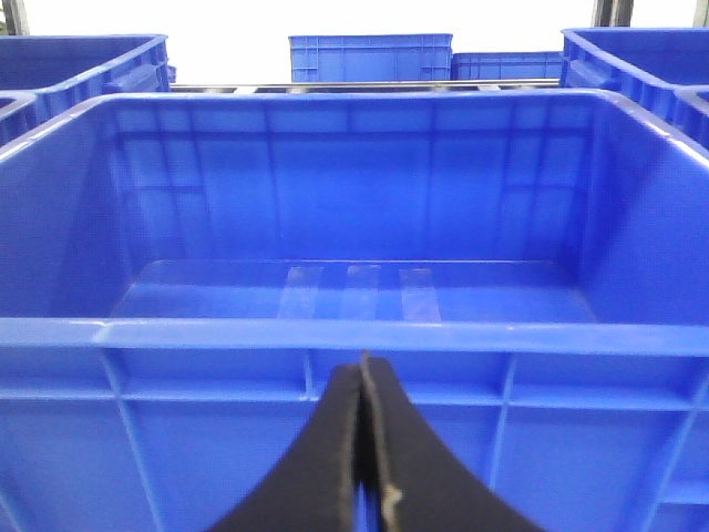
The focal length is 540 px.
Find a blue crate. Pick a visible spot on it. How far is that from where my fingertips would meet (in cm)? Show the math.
Where the fingertips would meet: at (365, 402), depth ≈ 11.7 cm
Blue crate: at (321, 58), depth ≈ 146.1 cm
Forward = object depth − fingertip depth = 146.1 − 11.7 = 134.4 cm
Right of the fingertips ≈ -8.1 cm
Down from the fingertips ≈ -55.2 cm
Total distance = √(forward² + right² + down²) = √(134.4² + (-8.1)² + (-55.2)²) = 145.5 cm
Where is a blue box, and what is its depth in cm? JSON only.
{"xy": [495, 65], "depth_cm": 176.5}
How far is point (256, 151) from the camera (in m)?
0.473
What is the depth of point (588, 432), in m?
0.202
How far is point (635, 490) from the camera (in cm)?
21.8
